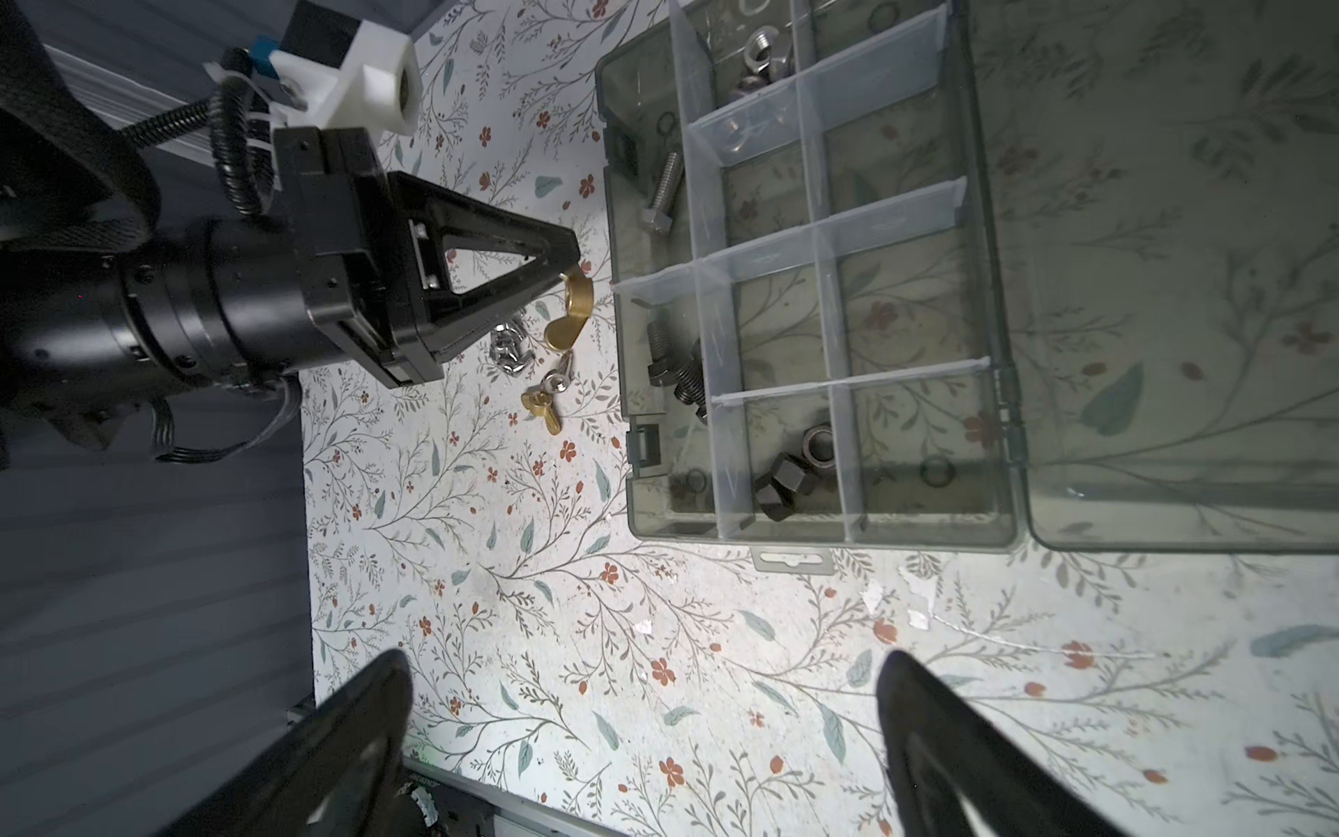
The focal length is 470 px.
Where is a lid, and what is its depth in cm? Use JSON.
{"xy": [1160, 290], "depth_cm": 20.7}
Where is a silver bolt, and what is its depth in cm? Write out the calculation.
Pixel: (663, 192)
Endpoints: (654, 231), (672, 151)
Apparent size = √((672 - 654)² + (231 - 151)²) = 82 px
Real size ≈ 5.4 cm
Depth = focal length × real size / apparent size = 470 × 5.4 / 82 = 31.0 cm
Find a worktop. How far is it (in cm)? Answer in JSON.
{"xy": [579, 653], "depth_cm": 37.5}
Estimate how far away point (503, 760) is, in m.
0.417
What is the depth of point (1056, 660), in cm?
22.4
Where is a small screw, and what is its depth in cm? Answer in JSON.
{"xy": [560, 374], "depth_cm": 37.9}
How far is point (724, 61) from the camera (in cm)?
31.4
